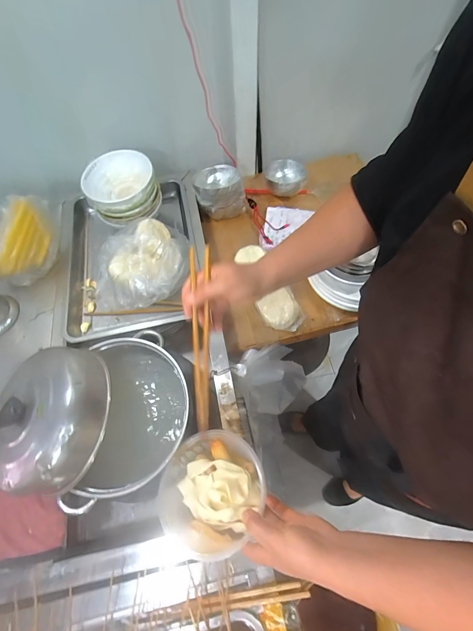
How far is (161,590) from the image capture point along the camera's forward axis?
486 mm

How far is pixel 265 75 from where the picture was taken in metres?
0.809

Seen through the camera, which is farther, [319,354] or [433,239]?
[319,354]

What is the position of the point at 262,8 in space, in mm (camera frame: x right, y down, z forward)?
(58, -696, 674)

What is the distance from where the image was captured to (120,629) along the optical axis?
0.489 metres

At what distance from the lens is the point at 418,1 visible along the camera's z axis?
0.994 metres

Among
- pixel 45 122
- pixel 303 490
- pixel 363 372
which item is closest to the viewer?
pixel 363 372

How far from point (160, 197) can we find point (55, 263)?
0.328 metres

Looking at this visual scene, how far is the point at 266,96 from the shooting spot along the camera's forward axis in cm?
86.0

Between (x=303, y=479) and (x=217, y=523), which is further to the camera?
(x=303, y=479)

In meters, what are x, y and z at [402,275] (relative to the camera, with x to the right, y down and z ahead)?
(0.154, -0.037, 0.277)

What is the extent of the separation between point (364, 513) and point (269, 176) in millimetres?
1360

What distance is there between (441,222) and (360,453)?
40.6 centimetres

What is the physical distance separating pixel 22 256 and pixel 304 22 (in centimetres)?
97.5

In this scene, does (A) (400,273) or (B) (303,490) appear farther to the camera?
(B) (303,490)

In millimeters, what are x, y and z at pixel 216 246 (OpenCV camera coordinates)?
(-60, -209, 907)

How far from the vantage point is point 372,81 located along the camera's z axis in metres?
1.088

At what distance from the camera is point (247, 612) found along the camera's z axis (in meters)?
0.464

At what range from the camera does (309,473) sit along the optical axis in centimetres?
132.2

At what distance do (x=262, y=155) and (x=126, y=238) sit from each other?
59.3 centimetres

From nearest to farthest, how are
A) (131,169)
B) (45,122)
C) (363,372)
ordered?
(363,372), (45,122), (131,169)

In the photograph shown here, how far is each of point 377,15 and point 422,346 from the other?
126.6 centimetres

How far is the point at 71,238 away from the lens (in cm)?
82.4
